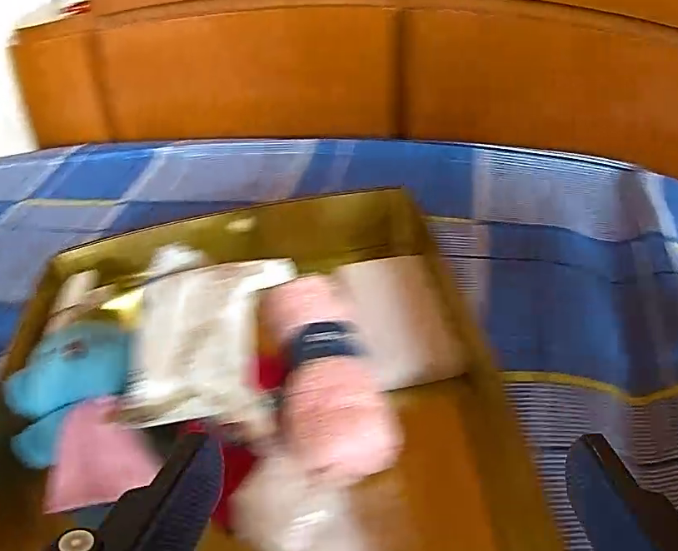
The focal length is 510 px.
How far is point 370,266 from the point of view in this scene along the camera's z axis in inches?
12.99

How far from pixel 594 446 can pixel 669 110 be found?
1.532 feet

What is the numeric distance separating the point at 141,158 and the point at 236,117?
4.64 inches

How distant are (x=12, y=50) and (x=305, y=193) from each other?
0.58 m

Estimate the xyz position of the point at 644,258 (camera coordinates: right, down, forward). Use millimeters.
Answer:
(233, -15, 343)

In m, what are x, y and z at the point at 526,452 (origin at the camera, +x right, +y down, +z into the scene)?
(0.076, 0.072, 0.190)

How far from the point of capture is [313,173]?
0.46 m

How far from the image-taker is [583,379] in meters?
0.27

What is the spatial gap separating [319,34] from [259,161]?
0.463 ft

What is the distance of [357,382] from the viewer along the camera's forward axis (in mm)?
237

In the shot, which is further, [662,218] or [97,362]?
[662,218]

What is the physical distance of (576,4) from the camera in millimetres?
382

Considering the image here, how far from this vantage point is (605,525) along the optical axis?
0.08 metres

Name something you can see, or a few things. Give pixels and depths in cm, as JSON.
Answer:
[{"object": "box", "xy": [481, 399], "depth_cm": 25.1}, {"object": "bed", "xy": [565, 249], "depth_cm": 36.0}]

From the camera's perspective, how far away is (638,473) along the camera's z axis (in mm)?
224

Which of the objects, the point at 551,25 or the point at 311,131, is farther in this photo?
the point at 311,131

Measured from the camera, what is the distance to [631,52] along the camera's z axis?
394mm

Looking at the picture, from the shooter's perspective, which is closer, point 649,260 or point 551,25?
point 649,260
